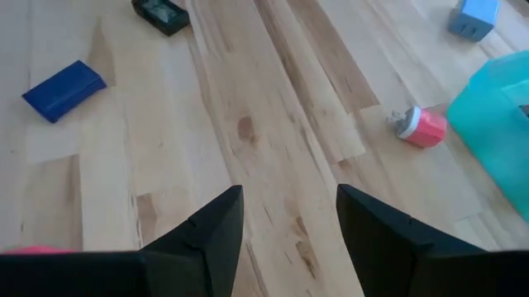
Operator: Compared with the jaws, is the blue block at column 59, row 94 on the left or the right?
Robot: Left.
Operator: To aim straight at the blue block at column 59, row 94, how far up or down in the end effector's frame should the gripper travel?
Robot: Up by 0.015 m.
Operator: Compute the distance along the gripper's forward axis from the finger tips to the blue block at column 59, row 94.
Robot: 0.159 m.
